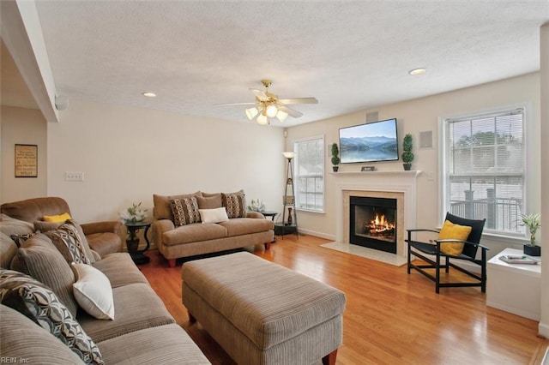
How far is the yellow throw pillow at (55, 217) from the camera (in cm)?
323.0
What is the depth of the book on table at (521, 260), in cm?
268.8
